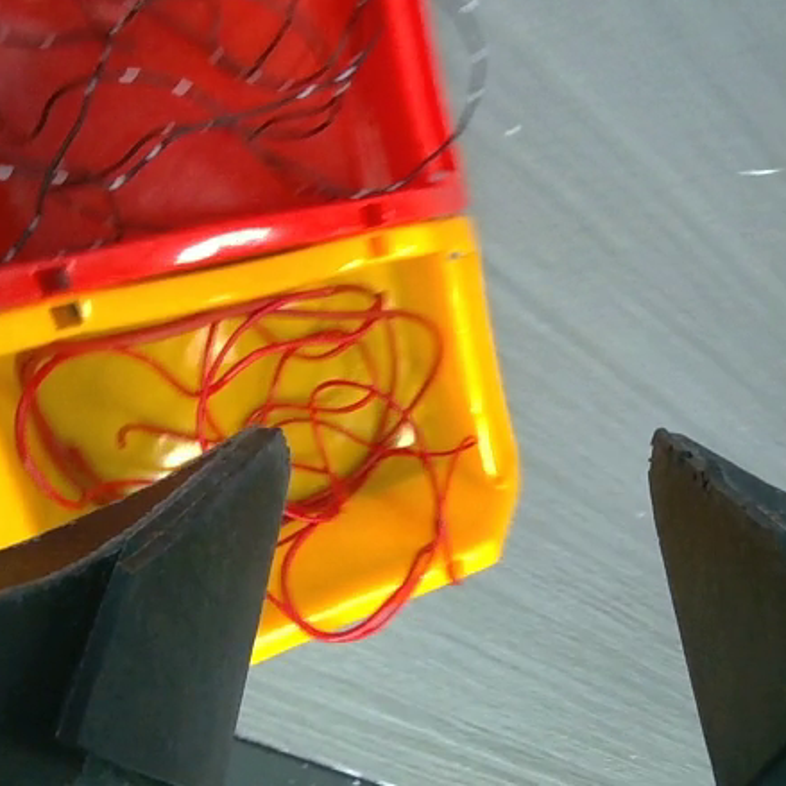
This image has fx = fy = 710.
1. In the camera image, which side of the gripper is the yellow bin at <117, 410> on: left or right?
left
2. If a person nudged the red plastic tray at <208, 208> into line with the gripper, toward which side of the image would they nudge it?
right
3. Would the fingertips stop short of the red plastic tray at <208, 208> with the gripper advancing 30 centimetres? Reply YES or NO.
NO
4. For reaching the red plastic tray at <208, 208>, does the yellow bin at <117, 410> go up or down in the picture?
up
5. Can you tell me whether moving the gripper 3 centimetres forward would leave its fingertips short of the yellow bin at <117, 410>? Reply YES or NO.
YES
